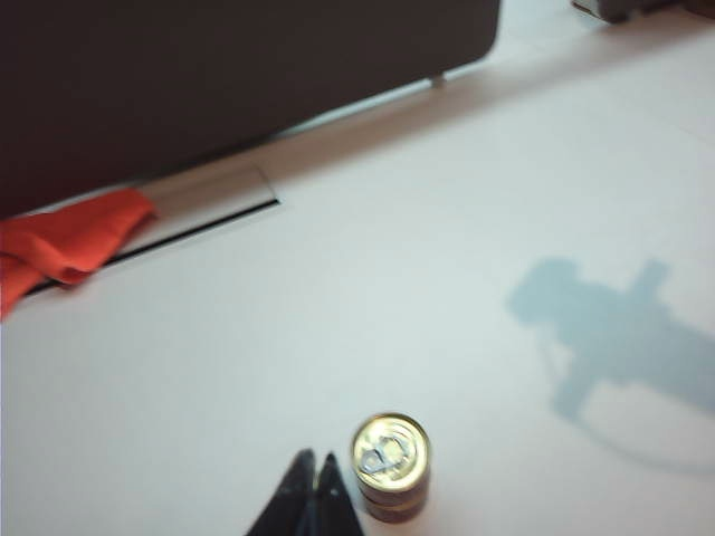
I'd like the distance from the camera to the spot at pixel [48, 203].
~64.9 centimeters
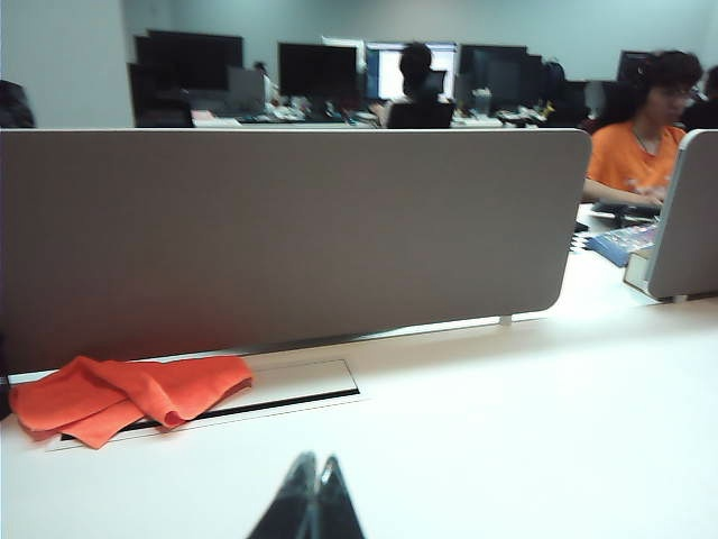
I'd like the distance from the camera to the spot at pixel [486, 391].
~74.0 centimeters
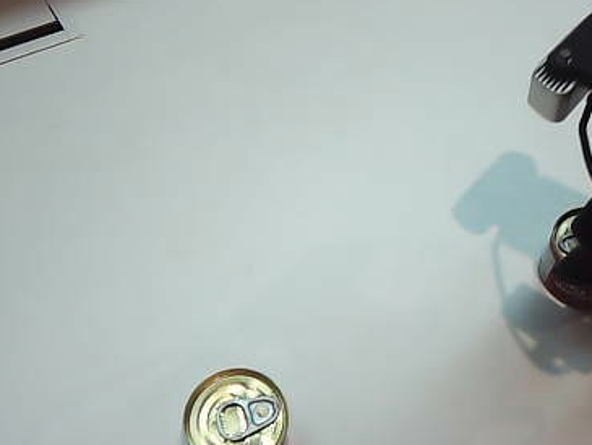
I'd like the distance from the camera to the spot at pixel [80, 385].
~43.8 centimeters
